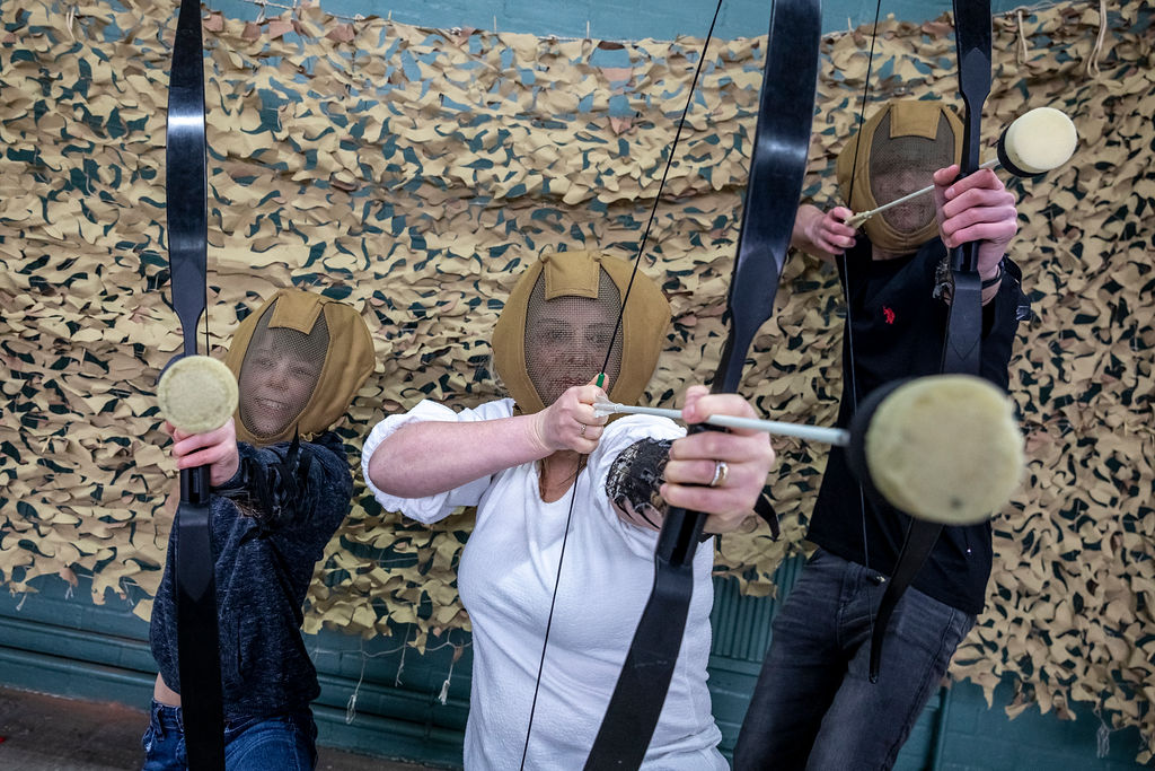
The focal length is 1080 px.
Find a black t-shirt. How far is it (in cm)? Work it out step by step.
Pixel: (883, 359)
Opposite edges: (911, 255), (915, 585)
Apparent size = sqrt((915 - 911)^2 + (585 - 255)^2) = 330 px
Physical size ≈ 57.6 cm
Depth = focal length * physical size / apparent size = 1080 * 57.6 / 330 = 188.5 cm
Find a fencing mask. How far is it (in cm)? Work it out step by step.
Pixel: (578, 329)
Opposite edges: (494, 356), (666, 300)
Apparent size = sqrt((666 - 494)^2 + (356 - 300)^2) = 181 px
Physical size ≈ 30.3 cm
Depth = focal length * physical size / apparent size = 1080 * 30.3 / 181 = 180.8 cm
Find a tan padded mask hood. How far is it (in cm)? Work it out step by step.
Pixel: (582, 285)
Opposite edges: (494, 335), (668, 309)
Apparent size = sqrt((668 - 494)^2 + (335 - 309)^2) = 176 px
Physical size ≈ 29.9 cm
Depth = focal length * physical size / apparent size = 1080 * 29.9 / 176 = 183.5 cm
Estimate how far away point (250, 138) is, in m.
2.40
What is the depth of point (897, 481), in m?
0.97
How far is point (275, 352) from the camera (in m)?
2.00
